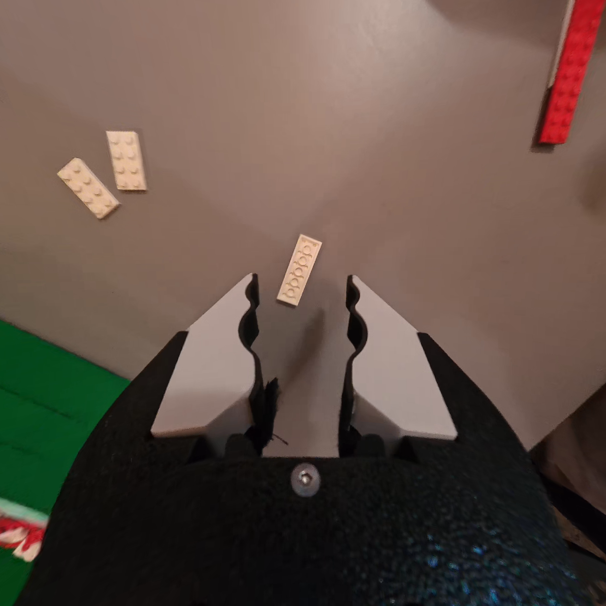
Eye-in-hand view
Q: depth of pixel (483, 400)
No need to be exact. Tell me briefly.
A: Approximately 0.07 m.
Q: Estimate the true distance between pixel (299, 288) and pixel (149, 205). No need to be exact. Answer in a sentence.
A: My estimate is 0.11 m.
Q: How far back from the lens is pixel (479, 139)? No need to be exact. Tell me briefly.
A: 0.17 m.
